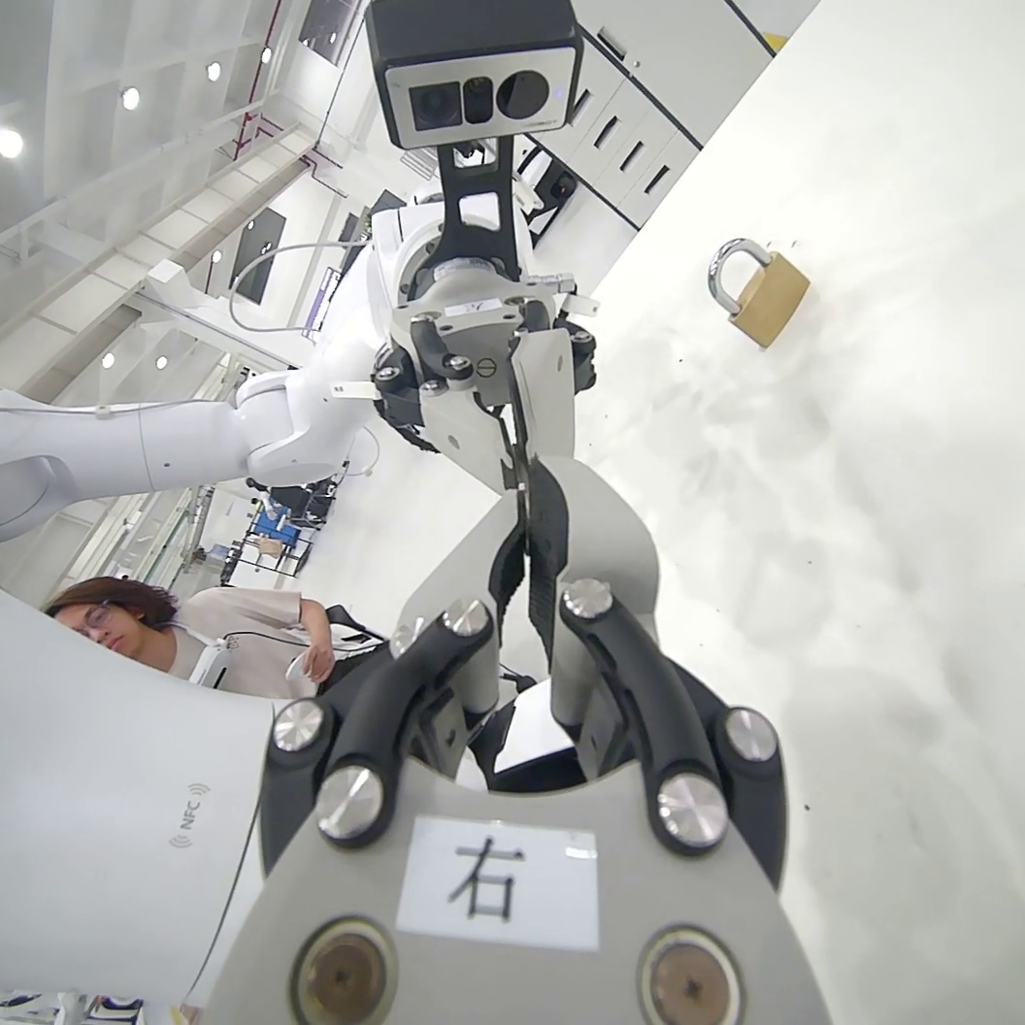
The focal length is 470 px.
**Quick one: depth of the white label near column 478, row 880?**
Roughly 52mm from the viewpoint.

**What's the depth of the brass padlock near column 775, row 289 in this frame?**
Approximately 262mm.

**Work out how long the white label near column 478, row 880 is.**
Somewhere around 22mm.

